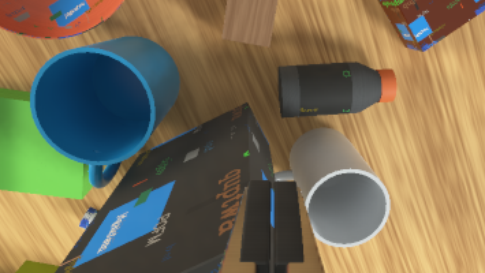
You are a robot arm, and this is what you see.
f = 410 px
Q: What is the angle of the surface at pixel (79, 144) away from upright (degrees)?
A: 0 deg.
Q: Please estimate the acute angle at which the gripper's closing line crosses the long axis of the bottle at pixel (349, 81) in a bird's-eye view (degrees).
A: 3 deg.
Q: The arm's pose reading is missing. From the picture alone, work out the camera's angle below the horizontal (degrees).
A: 72 deg.
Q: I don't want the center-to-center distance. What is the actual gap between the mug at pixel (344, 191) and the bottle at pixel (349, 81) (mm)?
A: 20 millimetres.
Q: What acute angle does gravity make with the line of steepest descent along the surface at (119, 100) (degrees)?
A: 90 deg.
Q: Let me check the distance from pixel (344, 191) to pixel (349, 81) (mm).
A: 112 millimetres.
